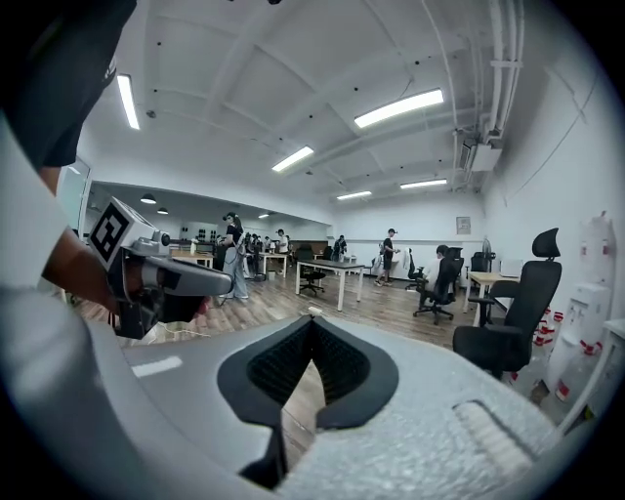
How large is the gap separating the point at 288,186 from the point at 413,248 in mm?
4825

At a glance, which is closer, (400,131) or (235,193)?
(400,131)

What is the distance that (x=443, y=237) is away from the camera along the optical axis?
3816 mm

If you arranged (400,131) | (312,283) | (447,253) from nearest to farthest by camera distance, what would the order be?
(447,253) < (400,131) < (312,283)

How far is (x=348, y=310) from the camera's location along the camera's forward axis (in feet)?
7.977

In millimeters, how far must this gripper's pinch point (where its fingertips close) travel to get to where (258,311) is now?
2438

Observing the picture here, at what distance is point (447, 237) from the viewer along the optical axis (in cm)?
372.8

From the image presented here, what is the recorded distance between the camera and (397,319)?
1.967 meters

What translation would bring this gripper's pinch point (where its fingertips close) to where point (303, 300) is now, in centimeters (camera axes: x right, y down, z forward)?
(-17.0, 103.4, 273.3)

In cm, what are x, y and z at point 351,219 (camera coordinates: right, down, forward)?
(168.6, -115.0, 623.8)

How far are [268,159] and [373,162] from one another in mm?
3013

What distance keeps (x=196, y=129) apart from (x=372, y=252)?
21.921ft

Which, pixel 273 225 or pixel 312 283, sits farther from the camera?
pixel 273 225

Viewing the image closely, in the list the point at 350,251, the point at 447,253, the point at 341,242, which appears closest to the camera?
the point at 447,253

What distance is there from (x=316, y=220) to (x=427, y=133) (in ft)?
14.911

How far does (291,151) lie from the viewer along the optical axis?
139.72 inches

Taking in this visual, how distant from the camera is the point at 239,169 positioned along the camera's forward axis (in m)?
3.660

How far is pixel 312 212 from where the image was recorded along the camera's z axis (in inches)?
224.44

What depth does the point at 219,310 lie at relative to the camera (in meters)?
1.974

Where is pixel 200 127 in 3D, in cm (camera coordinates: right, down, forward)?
(-253.8, -269.8, 234.1)

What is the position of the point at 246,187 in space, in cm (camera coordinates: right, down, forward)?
(-188.9, -166.7, 391.0)

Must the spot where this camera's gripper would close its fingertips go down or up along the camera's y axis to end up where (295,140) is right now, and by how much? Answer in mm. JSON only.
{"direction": "up", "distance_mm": 2611}

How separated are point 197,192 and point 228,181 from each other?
865 millimetres

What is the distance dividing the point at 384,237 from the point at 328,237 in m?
2.386

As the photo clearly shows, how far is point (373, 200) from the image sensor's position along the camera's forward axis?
18.199ft

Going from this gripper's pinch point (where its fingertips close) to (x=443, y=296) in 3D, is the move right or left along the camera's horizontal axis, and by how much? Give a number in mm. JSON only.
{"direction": "right", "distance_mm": 1917}

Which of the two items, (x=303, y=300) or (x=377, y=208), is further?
(x=377, y=208)
